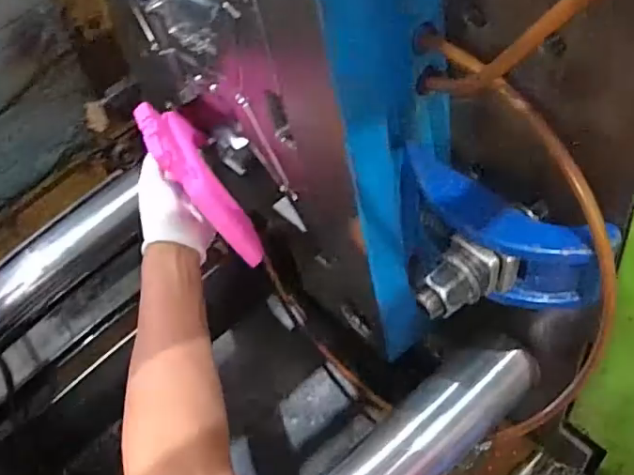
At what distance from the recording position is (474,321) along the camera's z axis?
1.926 ft

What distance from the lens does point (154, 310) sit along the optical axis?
462 millimetres

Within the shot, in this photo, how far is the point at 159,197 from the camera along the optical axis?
529 mm

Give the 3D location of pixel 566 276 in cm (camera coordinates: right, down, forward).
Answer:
(17.0, 2.5, 37.3)

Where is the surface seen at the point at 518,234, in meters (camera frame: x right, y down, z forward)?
(0.129, -0.003, 0.361)

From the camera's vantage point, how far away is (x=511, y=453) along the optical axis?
668 millimetres

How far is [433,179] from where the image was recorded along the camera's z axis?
400mm

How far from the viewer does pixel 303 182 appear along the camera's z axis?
0.481m

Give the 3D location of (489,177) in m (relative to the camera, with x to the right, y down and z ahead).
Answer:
(0.133, -0.049, 0.438)

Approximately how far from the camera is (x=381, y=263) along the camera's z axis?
0.483 meters

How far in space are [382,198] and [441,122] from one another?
2.88 inches

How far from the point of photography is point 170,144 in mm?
528

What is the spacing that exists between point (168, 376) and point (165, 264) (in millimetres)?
121

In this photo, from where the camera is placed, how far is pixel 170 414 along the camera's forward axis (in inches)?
15.08
